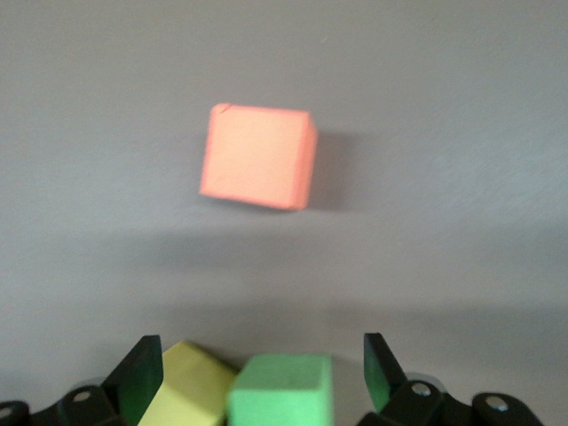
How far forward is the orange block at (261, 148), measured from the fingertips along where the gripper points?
Approx. 61 millimeters.
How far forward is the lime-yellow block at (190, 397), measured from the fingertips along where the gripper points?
Approx. 61 millimeters.
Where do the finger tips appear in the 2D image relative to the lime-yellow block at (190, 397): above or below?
Above.
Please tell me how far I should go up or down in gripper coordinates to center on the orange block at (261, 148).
Up by 94 millimeters.
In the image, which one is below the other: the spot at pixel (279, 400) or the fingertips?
The spot at pixel (279, 400).
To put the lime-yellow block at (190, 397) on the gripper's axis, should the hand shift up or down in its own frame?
Down.
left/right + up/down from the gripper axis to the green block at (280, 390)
Right by 8 millimeters, down by 56 millimeters.
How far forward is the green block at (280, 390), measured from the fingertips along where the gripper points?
Approx. 44 millimeters.
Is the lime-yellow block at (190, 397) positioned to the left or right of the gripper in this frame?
Left.
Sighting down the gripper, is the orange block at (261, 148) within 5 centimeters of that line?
No.
